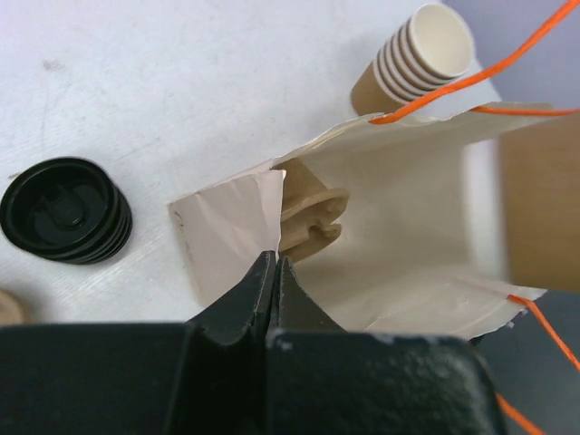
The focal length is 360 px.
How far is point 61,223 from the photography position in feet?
0.99

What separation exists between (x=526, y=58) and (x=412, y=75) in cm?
39.9

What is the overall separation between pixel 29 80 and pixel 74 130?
6.9 cm

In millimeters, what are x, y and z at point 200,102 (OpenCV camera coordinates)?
(-108, -147, 440)

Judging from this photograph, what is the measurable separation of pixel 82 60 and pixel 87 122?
2.97 inches

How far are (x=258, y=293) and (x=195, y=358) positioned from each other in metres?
0.06

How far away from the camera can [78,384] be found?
3.0 cm

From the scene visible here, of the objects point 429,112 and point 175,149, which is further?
point 429,112

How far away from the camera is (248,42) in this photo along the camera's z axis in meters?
0.48

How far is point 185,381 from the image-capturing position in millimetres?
36

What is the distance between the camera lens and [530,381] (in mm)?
549

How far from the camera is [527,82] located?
65.0 cm

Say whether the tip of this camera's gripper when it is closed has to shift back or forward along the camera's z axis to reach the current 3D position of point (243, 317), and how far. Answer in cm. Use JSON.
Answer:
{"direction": "back", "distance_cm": 6.8}

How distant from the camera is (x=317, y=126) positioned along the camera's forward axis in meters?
0.49

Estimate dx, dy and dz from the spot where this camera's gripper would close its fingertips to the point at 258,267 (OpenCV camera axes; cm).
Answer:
(-0.5, -0.1, -2.6)

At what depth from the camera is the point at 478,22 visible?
2.179 ft

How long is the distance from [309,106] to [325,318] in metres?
0.45

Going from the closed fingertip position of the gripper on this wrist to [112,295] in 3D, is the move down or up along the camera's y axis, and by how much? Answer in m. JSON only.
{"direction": "down", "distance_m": 0.060}

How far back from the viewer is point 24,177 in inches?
11.66

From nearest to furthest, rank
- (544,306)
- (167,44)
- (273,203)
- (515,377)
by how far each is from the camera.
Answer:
1. (273,203)
2. (167,44)
3. (515,377)
4. (544,306)

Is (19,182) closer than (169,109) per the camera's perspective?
Yes

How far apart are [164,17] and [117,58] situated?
0.08 meters

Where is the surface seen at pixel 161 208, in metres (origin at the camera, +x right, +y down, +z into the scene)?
(-0.142, -0.014, 0.401)

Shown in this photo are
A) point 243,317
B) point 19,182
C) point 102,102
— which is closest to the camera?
point 243,317

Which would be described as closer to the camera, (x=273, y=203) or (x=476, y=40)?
(x=273, y=203)

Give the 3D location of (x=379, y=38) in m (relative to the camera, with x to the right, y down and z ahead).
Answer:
(0.145, -0.291, 0.563)

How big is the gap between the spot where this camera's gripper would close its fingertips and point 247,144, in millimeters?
326
